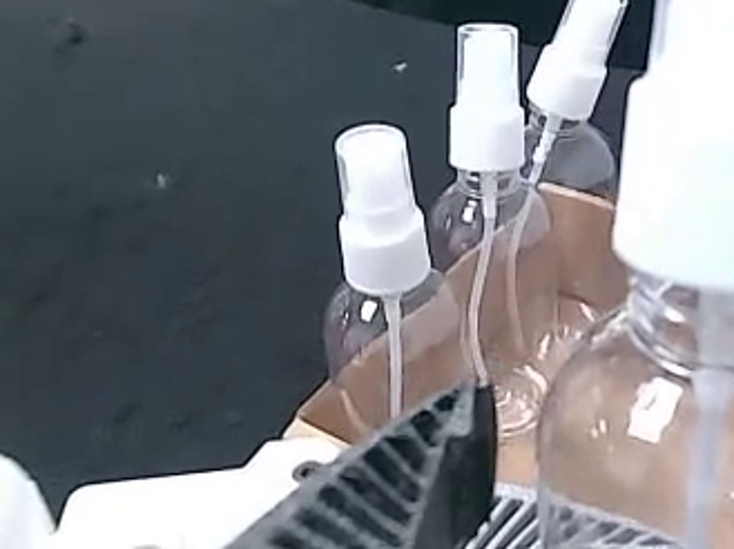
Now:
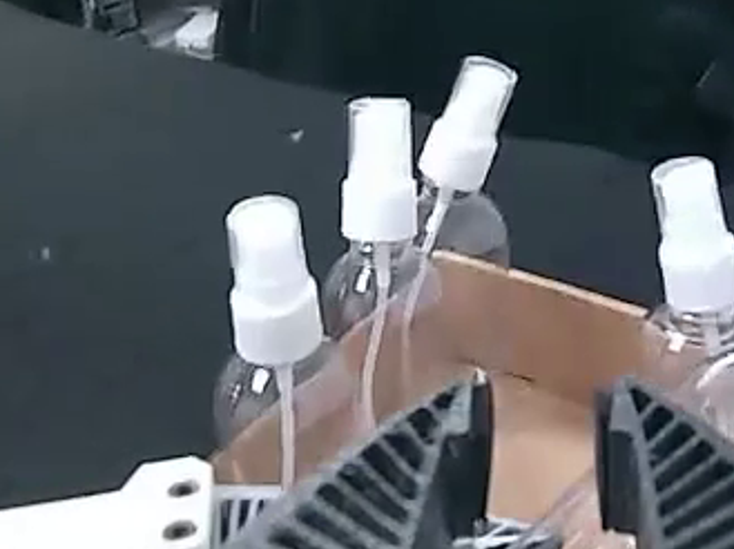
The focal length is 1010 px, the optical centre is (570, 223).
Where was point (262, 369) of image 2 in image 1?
[370, 299]
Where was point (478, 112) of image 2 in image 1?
[588, 38]
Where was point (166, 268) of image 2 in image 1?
[276, 197]
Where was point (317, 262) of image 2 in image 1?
[425, 191]
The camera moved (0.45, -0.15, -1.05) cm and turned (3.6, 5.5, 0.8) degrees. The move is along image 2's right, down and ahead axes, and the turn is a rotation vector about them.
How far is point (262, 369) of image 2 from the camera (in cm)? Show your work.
Match in image 1: (370, 299)
Lens distortion: small
Corrected for the turn = (370, 299) rotated by (-3.6, -5.5, -0.8) degrees = (267, 369)
Shift in x = 267 − 262 = 5 px, too small to triangulate
Depth ≈ 25.8 cm
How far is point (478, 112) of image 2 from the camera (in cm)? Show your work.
Match in image 1: (588, 38)
Lens distortion: small
Corrected for the turn = (588, 38) rotated by (-3.6, -5.5, -0.8) degrees = (489, 103)
Shift in x = 489 − 478 = 11 px
Pixels from centre = 489 − 570 = -81 px
Depth = (focal length × move right − pixels from centre × move ahead) ÷ shift = (1010 × 0.45 − (-81) × (-1.05)) ÷ 11 = (454.5 − 85.05) ÷ 11 = 369.45 ÷ 11 = 33.6 cm
